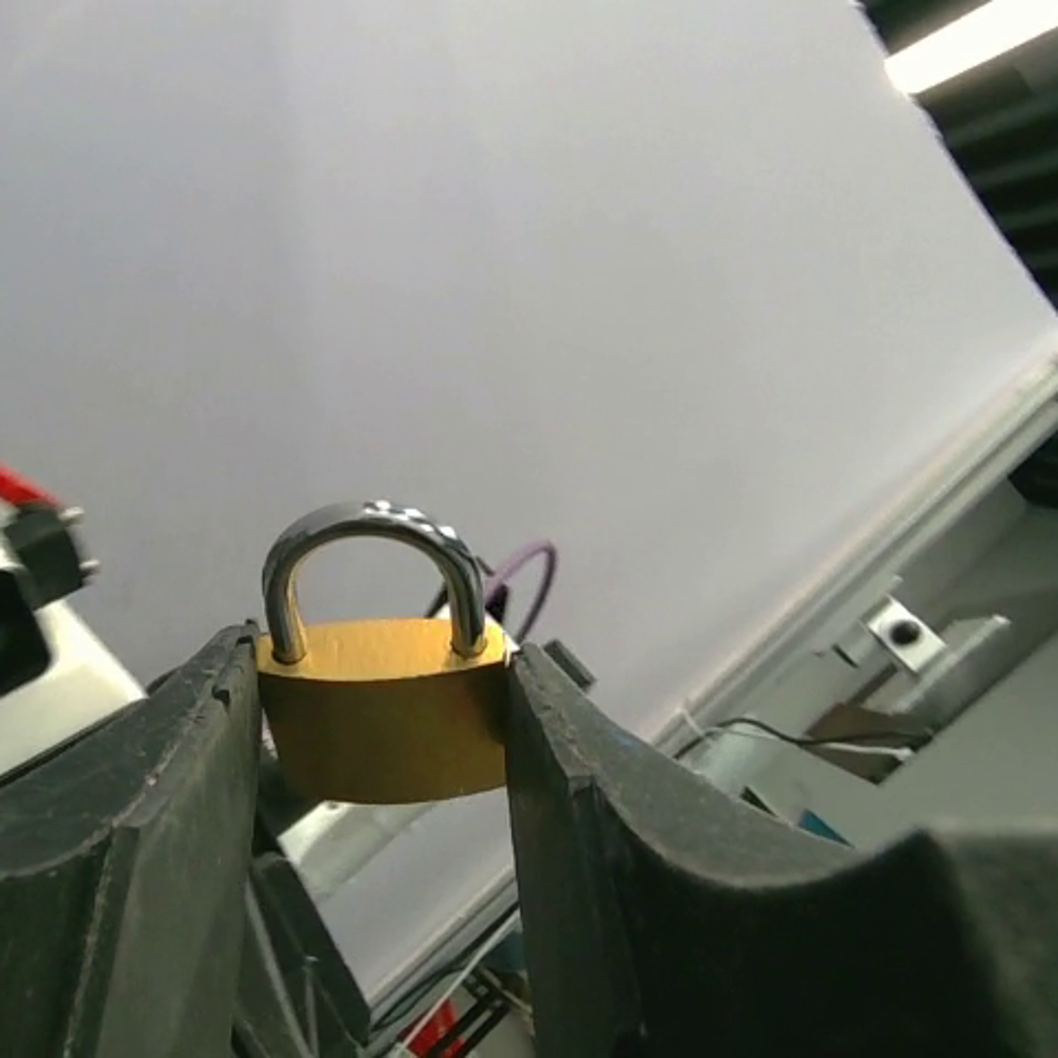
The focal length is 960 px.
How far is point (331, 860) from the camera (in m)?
0.611
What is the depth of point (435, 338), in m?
0.790
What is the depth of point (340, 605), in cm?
83.2
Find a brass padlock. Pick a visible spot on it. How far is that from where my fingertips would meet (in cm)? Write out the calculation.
Where the fingertips would meet: pixel (382, 651), depth ≈ 14.9 cm
Brass padlock: pixel (378, 688), depth ≈ 12.8 cm
Ahead = object depth − fingertip depth = 12.8 − 14.9 = -2.1 cm
Right of the fingertips ≈ 0.0 cm
Down from the fingertips ≈ 0.3 cm
Total distance = √(ahead² + right² + down²) = √((-2.1)² + 0.0² + 0.3²) = 2.1 cm
